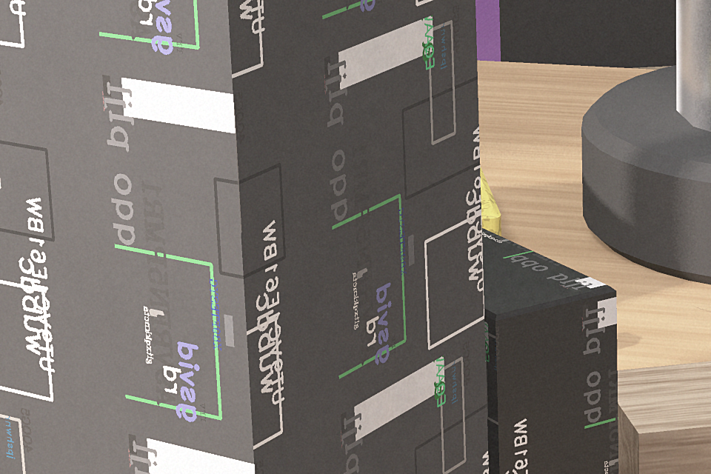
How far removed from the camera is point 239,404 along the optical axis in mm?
431

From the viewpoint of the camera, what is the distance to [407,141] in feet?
1.496

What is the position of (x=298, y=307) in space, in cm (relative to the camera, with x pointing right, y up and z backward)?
(-0.9, -1.1, -43.7)

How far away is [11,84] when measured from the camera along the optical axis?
0.440m

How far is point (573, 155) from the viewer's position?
880mm

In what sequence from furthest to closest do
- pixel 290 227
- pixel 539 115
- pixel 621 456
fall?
pixel 539 115
pixel 621 456
pixel 290 227

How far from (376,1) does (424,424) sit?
0.255ft

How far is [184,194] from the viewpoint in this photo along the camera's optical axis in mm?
426

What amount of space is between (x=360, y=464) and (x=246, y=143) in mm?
68

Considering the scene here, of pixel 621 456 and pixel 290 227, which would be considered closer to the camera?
pixel 290 227

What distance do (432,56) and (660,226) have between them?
0.310 m

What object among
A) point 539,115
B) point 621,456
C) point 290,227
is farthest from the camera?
point 539,115

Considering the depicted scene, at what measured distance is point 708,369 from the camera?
1.963 feet

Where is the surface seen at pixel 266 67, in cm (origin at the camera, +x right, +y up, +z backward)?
(-1.4, 2.6, -42.0)

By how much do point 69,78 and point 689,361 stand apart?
305 millimetres

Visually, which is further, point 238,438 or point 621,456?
point 621,456

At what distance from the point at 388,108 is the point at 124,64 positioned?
1.90 inches

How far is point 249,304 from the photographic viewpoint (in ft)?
1.396

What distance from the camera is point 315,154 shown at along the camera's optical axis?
434mm

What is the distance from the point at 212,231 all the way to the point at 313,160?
0.85 inches

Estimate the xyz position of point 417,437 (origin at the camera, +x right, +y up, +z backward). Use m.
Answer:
(0.011, -0.035, -0.472)

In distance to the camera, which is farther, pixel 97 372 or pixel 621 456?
pixel 621 456

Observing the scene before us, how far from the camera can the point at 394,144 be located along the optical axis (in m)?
0.453
